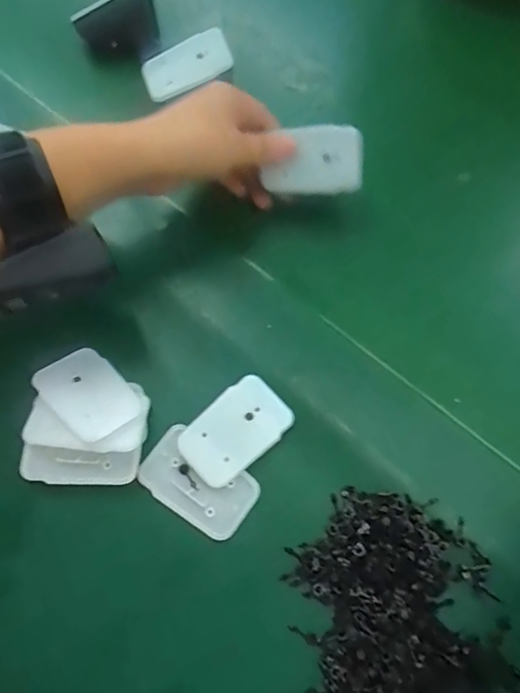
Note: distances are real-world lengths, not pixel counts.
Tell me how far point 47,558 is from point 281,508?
0.147 meters

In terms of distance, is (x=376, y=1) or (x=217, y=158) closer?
(x=217, y=158)

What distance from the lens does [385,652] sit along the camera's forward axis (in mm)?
287

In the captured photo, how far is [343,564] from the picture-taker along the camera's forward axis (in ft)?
0.988

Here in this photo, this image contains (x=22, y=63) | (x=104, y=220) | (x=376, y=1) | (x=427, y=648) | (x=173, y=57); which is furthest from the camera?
(x=22, y=63)

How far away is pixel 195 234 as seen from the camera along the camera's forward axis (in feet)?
1.254

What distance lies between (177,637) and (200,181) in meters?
0.307

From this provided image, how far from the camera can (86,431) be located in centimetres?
29.9

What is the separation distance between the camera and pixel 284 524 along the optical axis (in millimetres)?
314

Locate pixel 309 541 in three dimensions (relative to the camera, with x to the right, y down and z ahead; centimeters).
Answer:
(3.0, 11.8, 31.0)

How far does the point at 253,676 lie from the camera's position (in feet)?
0.948

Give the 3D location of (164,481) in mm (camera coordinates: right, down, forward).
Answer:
(-59, 83, 314)

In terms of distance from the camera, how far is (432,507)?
31.6 centimetres

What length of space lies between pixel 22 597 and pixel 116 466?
9.4 centimetres

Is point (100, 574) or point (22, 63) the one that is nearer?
point (100, 574)

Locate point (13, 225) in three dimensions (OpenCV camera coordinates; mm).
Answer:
(-133, -65, 275)

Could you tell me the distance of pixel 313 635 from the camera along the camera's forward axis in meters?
0.293

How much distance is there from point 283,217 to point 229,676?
0.303 meters

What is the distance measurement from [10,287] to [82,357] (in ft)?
0.232

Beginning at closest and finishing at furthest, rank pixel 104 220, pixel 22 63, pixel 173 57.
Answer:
pixel 104 220 < pixel 173 57 < pixel 22 63

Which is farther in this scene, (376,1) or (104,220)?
(376,1)

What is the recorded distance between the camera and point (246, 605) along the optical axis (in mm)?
302

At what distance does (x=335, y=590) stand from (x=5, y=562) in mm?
199
